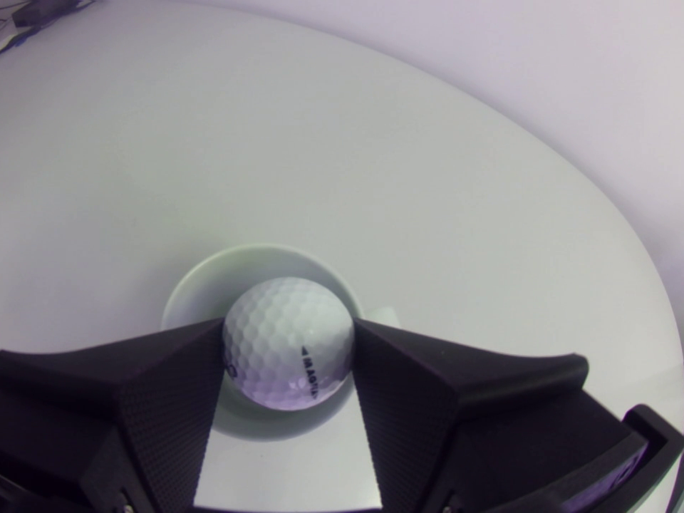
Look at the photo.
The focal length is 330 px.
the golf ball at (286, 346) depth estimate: 0.113 meters
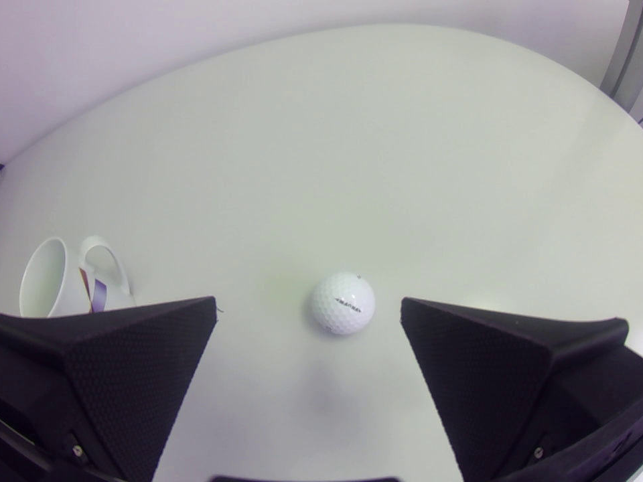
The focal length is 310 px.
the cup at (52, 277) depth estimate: 0.198 meters
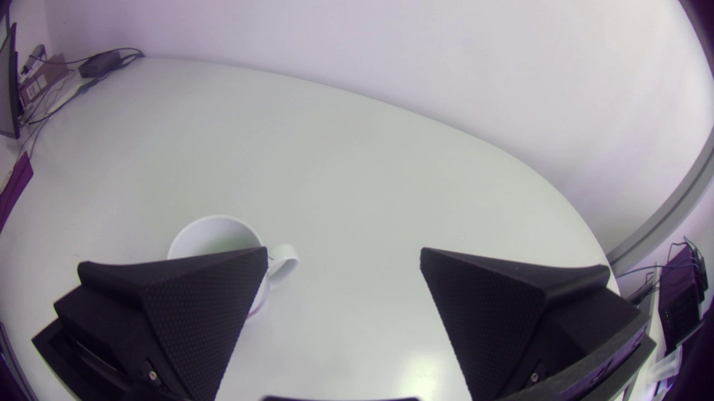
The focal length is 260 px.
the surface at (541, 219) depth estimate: 0.383 meters
